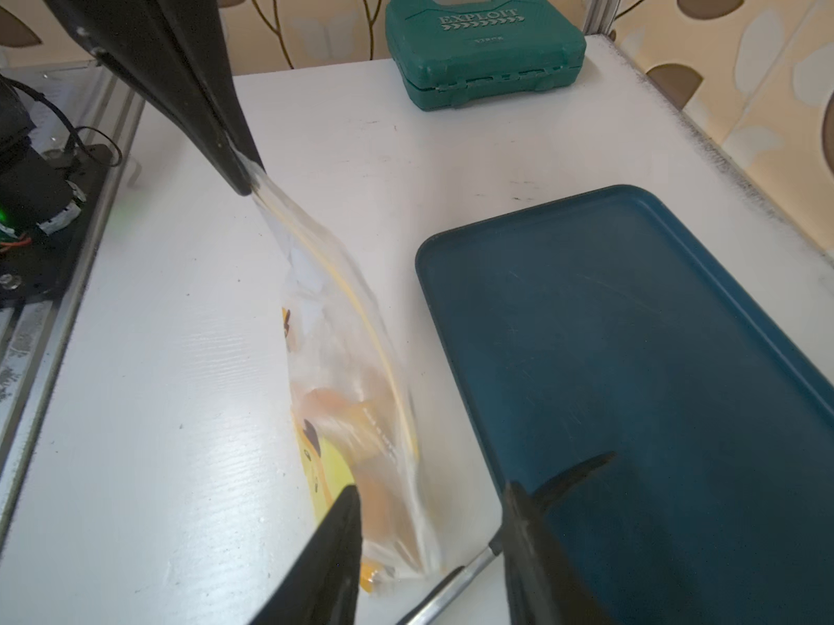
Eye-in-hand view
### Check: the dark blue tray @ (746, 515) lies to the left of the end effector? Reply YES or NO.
NO

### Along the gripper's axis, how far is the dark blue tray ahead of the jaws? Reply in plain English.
8.8 centimetres more.

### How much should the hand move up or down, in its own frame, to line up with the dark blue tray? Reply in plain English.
Moving 13.0 centimetres down aligns it.

